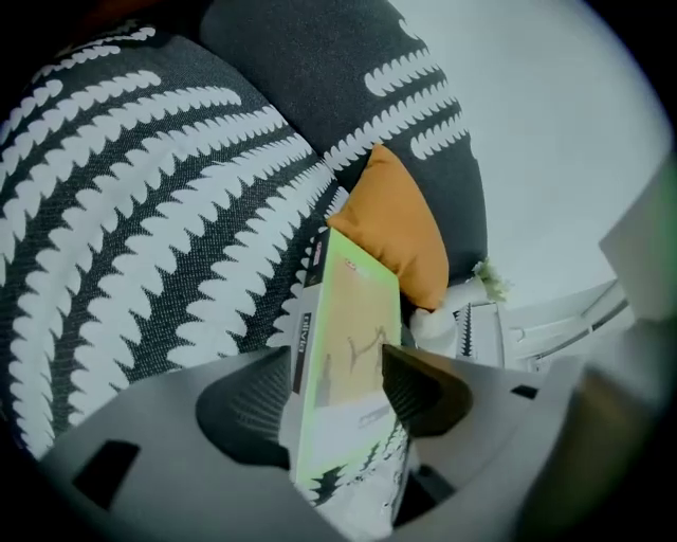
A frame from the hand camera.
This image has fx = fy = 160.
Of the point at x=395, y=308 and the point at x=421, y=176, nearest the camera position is the point at x=395, y=308.
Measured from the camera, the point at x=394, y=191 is 215 mm away.
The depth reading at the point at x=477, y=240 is 409 mm.
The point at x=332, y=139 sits 236 mm from the camera.
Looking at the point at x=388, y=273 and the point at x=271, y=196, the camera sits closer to the point at x=271, y=196.
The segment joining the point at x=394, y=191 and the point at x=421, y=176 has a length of 122 mm.
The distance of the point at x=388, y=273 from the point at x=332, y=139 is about 252 mm.
